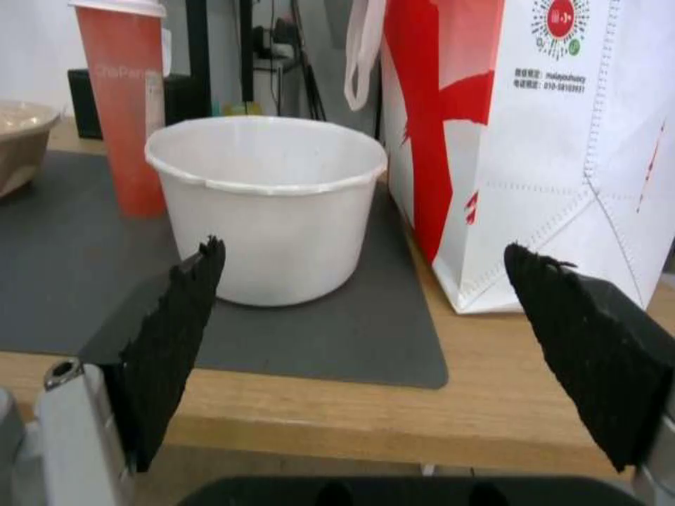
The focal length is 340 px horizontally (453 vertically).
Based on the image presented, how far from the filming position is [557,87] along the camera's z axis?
252 millimetres

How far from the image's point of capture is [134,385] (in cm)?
7.9

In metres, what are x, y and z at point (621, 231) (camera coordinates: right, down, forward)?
(0.249, -0.013, 0.295)

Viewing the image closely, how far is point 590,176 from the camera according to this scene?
277mm

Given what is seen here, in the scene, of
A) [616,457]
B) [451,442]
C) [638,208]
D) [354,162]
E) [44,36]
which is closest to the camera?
[616,457]

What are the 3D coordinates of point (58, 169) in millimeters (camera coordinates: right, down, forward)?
(-390, -86, 472)

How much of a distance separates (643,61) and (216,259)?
0.316 meters

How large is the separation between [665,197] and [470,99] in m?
0.184

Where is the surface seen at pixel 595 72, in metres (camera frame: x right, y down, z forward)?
(0.192, -0.100, 0.250)

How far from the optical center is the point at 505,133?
0.262 meters

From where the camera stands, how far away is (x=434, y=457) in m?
0.217

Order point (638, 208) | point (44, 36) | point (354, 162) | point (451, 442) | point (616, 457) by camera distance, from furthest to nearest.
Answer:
point (44, 36) > point (354, 162) > point (638, 208) > point (451, 442) > point (616, 457)

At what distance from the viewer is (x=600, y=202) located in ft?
0.937

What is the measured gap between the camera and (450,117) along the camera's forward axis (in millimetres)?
296

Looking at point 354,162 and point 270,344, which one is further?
point 354,162

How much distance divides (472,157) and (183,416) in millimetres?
251

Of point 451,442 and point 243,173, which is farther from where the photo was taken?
point 243,173

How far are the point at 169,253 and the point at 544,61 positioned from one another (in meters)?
0.366

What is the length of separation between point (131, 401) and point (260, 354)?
6.90 inches

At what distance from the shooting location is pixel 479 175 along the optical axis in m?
0.272

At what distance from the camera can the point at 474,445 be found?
0.217 metres
